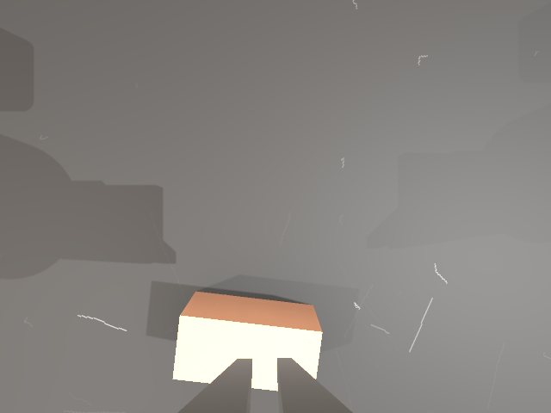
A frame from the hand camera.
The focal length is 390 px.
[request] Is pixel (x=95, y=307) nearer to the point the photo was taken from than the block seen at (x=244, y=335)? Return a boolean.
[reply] False
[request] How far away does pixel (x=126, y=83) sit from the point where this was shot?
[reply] It's about 19.9 cm away.
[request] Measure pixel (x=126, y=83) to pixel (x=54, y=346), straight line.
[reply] Straight line: 14.1 cm.
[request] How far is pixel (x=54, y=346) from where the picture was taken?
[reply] That's 20.7 cm.
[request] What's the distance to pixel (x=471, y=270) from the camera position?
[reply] Estimated at 20.8 cm.
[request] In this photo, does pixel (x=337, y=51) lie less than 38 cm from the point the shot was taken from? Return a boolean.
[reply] True
